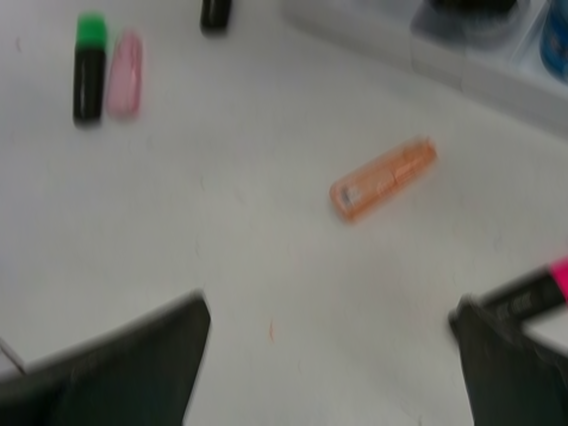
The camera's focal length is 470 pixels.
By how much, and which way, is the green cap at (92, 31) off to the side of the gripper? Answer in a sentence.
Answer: In the left-right direction, the green cap at (92, 31) is displaced from the claw by 234 mm to the left.
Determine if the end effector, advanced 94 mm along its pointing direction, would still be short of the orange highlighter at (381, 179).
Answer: Yes
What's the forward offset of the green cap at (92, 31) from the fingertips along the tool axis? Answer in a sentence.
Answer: In the gripper's forward direction, the gap from the tips to the green cap at (92, 31) measures 344 mm.
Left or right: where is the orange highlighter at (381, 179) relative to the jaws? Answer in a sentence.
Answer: Measured against the claw, the orange highlighter at (381, 179) lies right.
